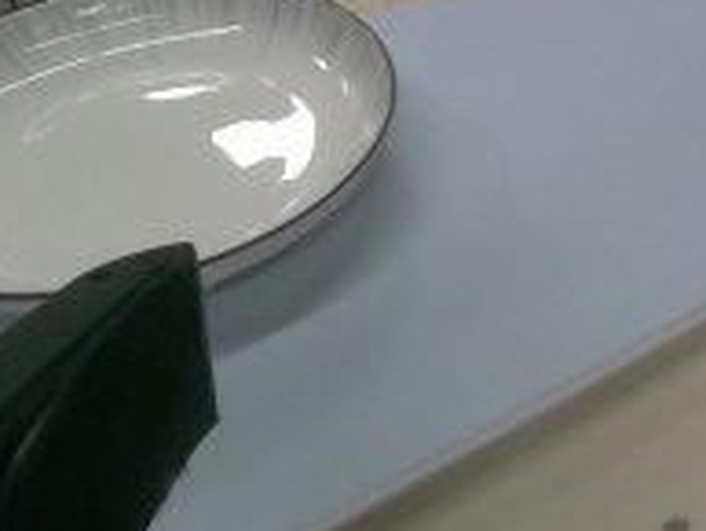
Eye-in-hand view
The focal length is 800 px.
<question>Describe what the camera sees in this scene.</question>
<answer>A shallow, glossy white dish with a dark rim sits on a pale blue-grey surface. A dark, angular gripper finger reaches in from the lower left. Beyond the edge of the blue-grey surface, a beige area shows at the lower right.</answer>
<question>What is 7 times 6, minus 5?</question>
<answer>37</answer>
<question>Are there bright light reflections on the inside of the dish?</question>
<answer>Yes, there are.</answer>
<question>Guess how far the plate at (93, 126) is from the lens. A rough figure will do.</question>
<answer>Close to 32 cm.</answer>
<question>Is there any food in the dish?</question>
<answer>No, it's empty.</answer>
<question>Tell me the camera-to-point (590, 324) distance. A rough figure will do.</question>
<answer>Its depth is about 23 cm.</answer>
